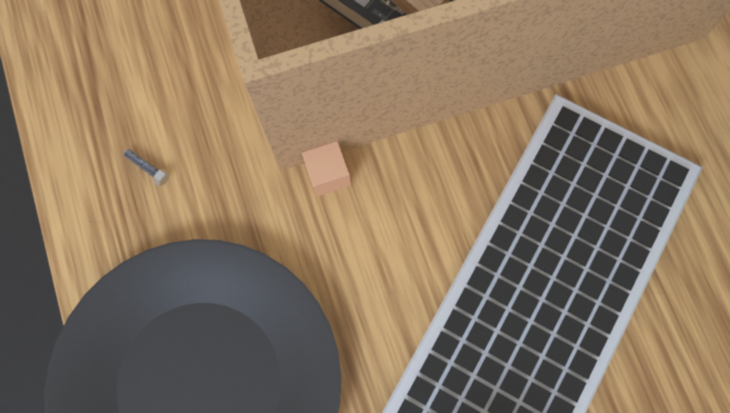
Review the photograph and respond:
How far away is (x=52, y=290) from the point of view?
1.393 m

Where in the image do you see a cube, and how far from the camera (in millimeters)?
(326,169), 576 millimeters

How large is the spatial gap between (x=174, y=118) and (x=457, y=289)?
27.6cm

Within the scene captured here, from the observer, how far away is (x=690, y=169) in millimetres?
587

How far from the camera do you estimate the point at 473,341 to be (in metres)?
0.552

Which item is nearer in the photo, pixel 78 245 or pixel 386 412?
pixel 386 412

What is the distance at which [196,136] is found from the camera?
0.618 m

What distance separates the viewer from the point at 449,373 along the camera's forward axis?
546mm

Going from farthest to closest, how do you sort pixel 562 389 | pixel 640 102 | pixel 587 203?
pixel 640 102 > pixel 587 203 > pixel 562 389

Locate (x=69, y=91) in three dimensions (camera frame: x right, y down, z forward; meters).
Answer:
(-0.253, -0.098, 0.631)

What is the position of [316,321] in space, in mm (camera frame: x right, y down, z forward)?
(-37, 87, 555)

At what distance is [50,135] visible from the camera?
620 millimetres

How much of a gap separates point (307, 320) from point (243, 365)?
0.200ft

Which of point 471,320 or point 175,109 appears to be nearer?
point 471,320

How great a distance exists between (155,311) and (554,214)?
321 millimetres

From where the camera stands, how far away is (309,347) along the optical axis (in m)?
0.555

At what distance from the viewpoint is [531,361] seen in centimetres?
54.7

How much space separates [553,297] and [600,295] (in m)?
0.036
